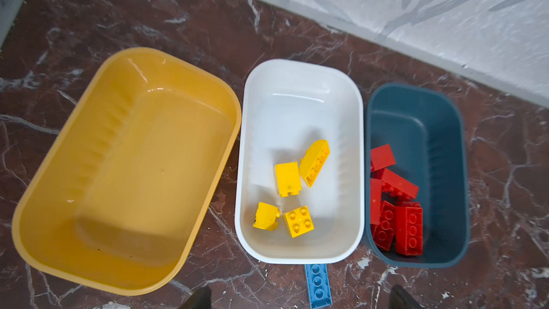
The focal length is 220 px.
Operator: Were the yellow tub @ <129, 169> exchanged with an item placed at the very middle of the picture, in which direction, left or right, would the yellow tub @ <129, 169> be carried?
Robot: right
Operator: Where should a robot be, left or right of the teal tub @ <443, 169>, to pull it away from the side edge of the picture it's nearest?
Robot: left
